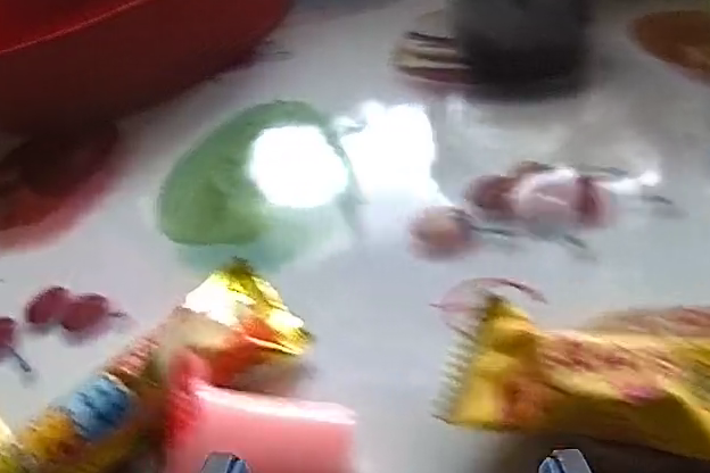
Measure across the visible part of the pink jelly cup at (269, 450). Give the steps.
Actual size: about 4.3 cm
Opposite edges: (167, 432), (351, 465)
Size in pixels = sqrt((351 - 167)^2 + (465 - 432)^2) = 187 px
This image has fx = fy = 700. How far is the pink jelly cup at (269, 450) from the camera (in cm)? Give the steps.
Distance from the camera = focal length * actual size / size in pixels = 700 * 4.3 / 187 = 16.1 cm
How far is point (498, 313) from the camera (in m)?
0.19
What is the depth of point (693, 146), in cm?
24.3
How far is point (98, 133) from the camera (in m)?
0.32
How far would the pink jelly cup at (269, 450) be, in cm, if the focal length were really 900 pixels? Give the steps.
Distance from the camera = focal length * actual size / size in pixels = 900 * 4.3 / 187 = 20.7 cm
